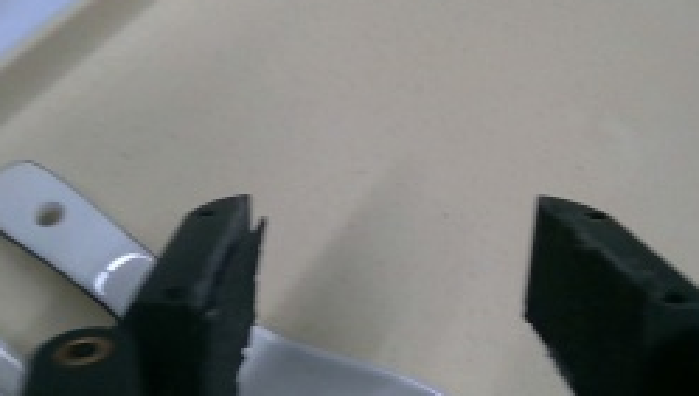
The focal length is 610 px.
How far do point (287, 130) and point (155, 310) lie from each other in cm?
10.7

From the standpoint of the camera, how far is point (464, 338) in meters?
0.16

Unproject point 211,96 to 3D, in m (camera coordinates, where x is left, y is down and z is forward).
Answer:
(0.038, -0.028, 0.168)

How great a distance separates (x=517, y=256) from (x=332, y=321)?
0.06 meters

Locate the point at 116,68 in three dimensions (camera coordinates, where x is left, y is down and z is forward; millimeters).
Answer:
(63, -35, 164)

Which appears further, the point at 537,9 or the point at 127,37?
the point at 537,9

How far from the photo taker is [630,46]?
220 mm

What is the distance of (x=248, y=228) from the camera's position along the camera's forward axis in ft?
0.30

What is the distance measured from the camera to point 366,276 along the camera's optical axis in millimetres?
156

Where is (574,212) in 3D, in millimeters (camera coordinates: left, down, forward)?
(-34, 2, 94)

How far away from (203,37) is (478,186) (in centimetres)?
9.0

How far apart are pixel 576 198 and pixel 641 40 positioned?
0.256 ft

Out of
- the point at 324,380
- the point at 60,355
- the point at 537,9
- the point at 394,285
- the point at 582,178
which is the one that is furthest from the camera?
the point at 537,9

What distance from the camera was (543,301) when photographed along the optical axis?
3.74 inches

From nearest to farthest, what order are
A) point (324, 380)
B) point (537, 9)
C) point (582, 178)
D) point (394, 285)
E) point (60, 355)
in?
point (60, 355) < point (324, 380) < point (394, 285) < point (582, 178) < point (537, 9)

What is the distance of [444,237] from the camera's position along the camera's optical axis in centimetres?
16.7

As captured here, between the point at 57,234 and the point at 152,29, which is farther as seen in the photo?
the point at 152,29

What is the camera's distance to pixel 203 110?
6.51 inches

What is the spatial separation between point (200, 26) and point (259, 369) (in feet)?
0.33

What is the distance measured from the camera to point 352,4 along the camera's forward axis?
195 millimetres

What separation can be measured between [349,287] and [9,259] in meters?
0.08

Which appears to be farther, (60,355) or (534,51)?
(534,51)

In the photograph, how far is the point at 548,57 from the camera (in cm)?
20.7
